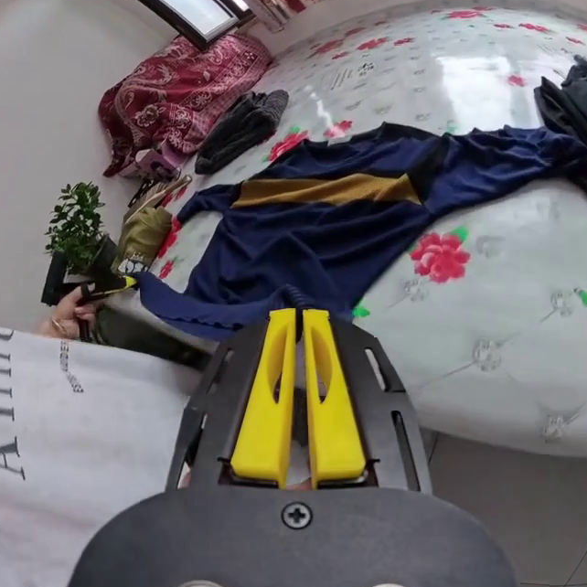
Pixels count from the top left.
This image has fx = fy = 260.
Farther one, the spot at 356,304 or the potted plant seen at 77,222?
The potted plant seen at 77,222, I'd say.
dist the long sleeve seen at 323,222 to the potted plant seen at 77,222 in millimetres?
About 1402 mm, straight-line.
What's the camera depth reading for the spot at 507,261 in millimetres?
It's roughly 314 mm from the lens.
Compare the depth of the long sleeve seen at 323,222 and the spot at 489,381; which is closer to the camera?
Pretty sure it's the spot at 489,381.
